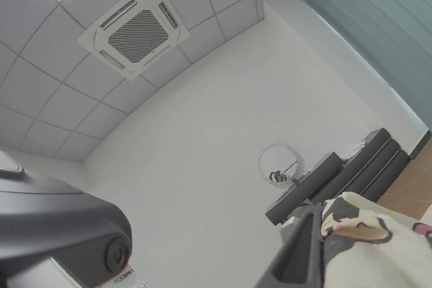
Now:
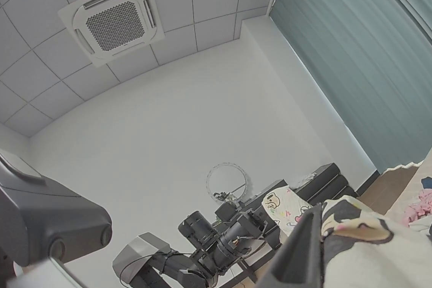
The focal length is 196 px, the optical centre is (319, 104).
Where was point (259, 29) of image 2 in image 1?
[282, 5]
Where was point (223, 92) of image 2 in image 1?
[259, 74]
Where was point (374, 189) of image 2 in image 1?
[427, 151]
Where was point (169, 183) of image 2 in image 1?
[223, 173]
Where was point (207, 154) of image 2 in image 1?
[255, 138]
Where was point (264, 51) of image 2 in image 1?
[291, 25]
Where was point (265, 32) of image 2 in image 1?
[289, 5]
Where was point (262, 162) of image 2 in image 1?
[311, 137]
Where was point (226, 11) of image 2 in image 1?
out of view
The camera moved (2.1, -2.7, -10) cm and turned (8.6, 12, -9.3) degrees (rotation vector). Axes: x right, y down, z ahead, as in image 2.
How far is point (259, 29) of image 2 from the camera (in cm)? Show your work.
Match in image 1: (282, 5)
Lens distortion: too large to triangulate
Depth ≈ 272.4 cm
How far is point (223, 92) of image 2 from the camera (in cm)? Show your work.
Match in image 1: (259, 74)
Lens distortion: too large to triangulate
Depth ≈ 251.3 cm
